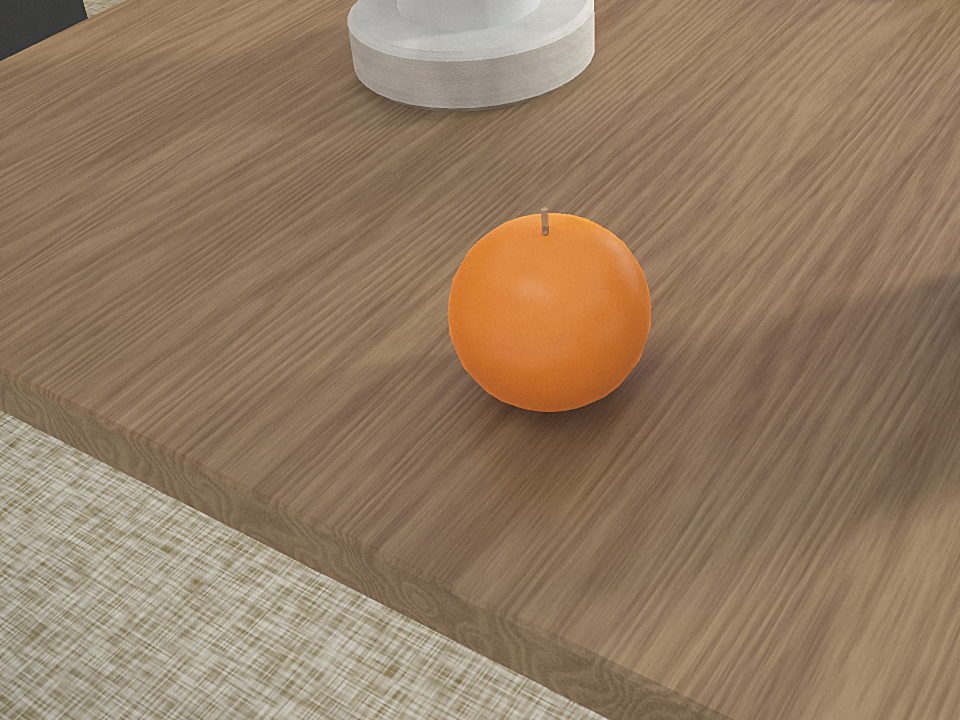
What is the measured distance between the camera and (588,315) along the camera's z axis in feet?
1.301

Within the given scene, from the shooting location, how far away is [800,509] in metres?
0.393

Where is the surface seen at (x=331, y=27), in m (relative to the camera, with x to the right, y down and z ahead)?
(-0.094, -0.211, 0.739)

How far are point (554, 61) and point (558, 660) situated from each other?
369 millimetres

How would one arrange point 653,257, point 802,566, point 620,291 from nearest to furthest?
point 802,566 < point 620,291 < point 653,257

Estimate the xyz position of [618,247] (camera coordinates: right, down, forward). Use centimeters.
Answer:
(4.9, -4.0, 41.5)

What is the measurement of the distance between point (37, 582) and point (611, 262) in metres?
1.277

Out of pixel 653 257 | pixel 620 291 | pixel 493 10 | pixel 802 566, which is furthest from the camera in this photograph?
pixel 493 10

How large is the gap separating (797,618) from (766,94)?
13.85 inches

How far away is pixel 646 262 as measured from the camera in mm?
512

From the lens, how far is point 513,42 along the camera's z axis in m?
0.618

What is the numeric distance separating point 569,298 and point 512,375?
0.034 m

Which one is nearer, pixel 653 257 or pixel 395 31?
pixel 653 257

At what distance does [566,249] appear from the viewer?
404mm

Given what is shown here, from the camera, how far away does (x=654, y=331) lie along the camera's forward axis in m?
0.474

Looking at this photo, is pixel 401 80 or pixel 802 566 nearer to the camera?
pixel 802 566

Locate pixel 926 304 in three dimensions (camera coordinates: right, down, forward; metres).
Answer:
(0.182, -0.023, 0.475)

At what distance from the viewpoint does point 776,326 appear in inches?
18.54

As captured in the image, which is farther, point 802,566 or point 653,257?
point 653,257

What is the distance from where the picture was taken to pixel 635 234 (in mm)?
530

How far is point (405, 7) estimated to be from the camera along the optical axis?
646mm

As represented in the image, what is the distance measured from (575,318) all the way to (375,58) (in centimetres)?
29.8

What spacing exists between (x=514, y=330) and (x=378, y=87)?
0.295 meters
